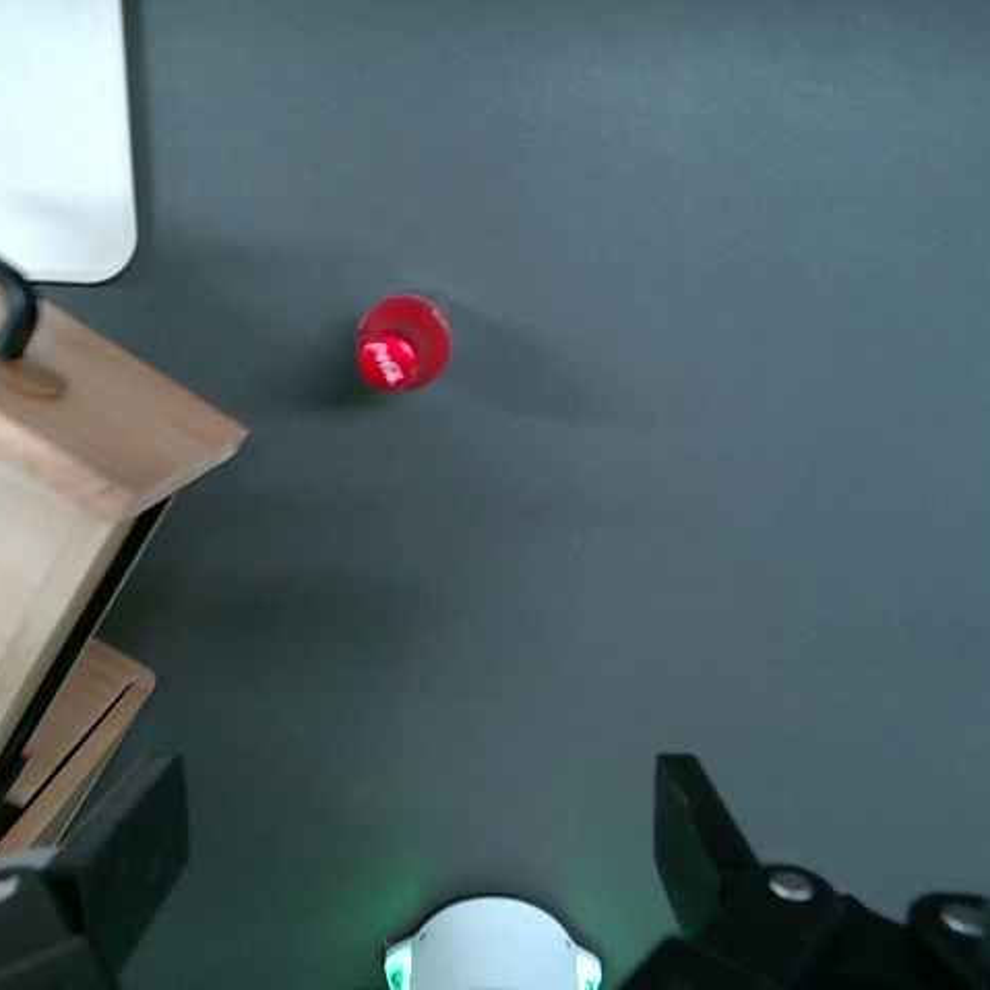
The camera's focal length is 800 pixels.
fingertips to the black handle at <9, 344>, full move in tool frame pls Left: 15.6 cm, up: 9.1 cm, forward: 14.6 cm
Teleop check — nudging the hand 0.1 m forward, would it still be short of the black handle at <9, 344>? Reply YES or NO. YES
